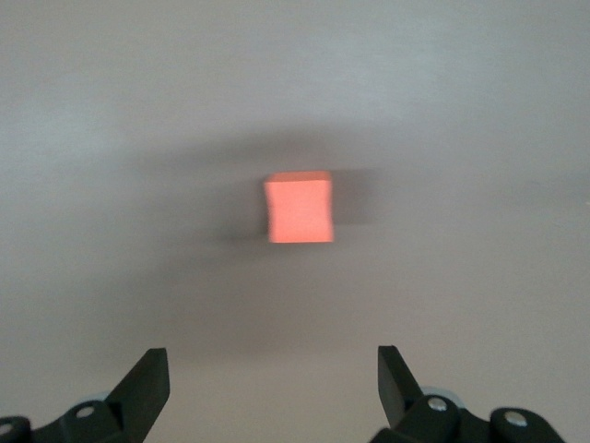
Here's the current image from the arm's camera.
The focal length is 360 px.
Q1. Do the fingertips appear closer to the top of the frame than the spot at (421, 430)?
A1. yes

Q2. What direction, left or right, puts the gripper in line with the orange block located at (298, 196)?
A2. right

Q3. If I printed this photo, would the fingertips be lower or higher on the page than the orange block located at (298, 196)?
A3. lower

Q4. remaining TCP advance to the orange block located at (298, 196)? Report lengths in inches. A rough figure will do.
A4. 8

